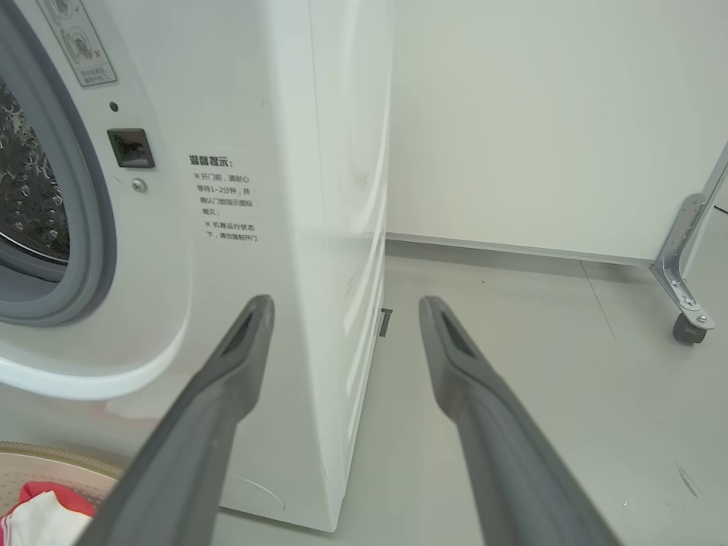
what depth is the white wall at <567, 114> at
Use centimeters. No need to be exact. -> 72 centimeters.
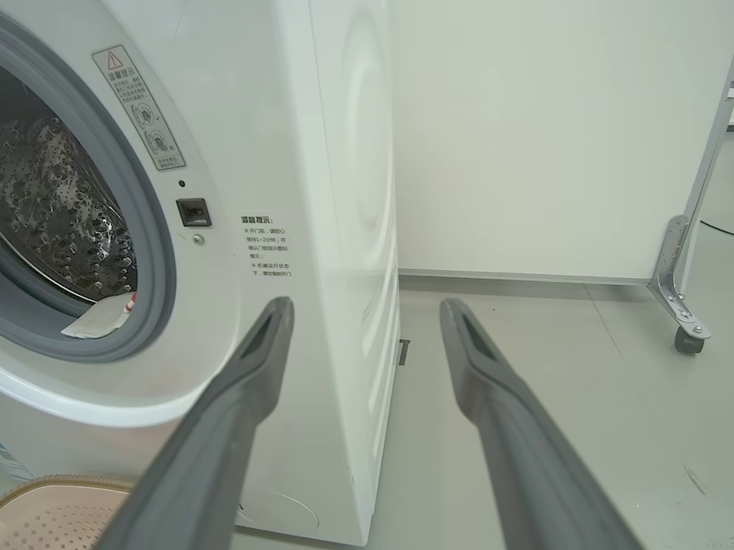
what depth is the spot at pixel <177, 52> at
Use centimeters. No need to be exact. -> 21 centimeters.
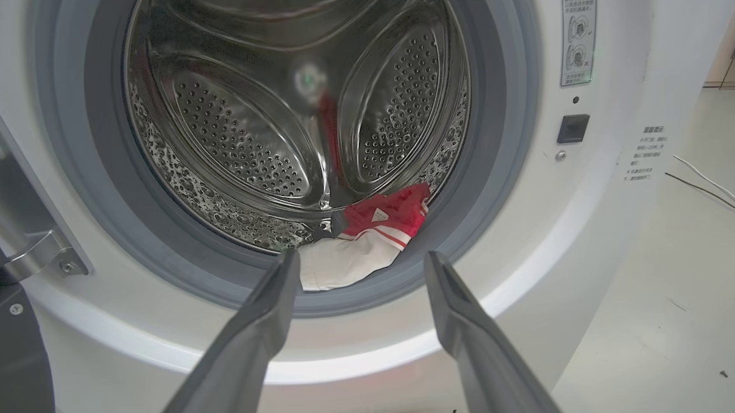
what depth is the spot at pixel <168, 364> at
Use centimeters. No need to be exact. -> 27 centimeters.
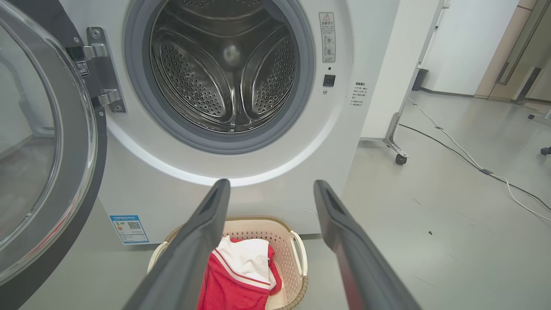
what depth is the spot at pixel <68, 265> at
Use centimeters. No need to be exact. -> 45 centimeters.
